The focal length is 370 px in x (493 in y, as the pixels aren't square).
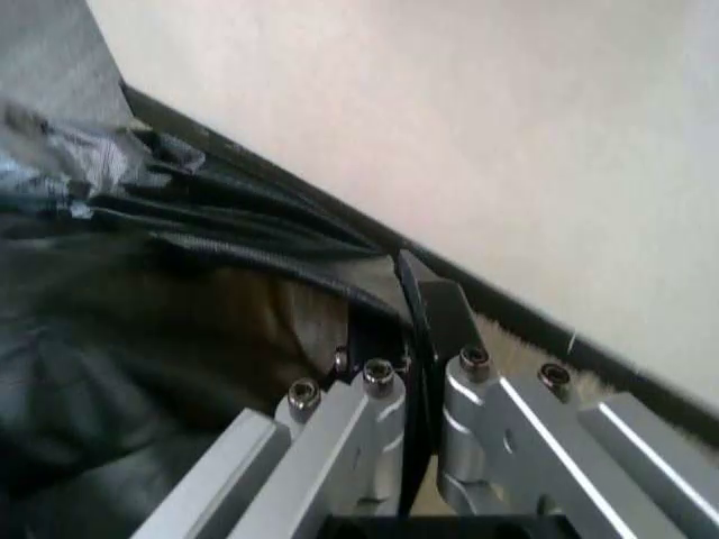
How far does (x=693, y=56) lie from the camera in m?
0.229

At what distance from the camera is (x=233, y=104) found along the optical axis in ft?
1.757

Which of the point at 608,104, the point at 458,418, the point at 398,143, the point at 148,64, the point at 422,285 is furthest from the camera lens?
the point at 148,64

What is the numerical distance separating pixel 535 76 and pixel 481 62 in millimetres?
45

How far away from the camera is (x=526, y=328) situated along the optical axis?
493mm

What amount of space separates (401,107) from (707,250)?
11.08 inches

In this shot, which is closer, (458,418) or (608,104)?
(458,418)

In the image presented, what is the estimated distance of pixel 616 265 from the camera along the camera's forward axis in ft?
1.154

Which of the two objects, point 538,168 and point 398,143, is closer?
point 538,168

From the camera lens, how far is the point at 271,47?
42.9cm

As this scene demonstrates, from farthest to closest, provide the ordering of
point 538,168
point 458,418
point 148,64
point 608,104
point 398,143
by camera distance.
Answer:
point 148,64 > point 398,143 > point 538,168 > point 608,104 > point 458,418

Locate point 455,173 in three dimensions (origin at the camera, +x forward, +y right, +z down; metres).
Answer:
(0.403, 0.112, -0.083)

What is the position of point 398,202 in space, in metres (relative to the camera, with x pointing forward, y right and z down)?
(0.484, 0.058, -0.070)

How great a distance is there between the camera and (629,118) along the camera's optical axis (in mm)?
270

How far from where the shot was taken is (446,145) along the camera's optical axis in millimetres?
387

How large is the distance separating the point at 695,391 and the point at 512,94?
1.062 ft

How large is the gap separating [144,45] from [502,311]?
608mm

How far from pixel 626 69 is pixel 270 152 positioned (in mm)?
445

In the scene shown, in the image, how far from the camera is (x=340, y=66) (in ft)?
1.296

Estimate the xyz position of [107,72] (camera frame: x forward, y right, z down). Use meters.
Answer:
(0.743, -0.508, -0.309)

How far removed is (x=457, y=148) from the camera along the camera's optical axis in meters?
0.381

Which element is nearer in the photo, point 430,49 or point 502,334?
point 430,49

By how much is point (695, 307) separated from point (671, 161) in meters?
0.128
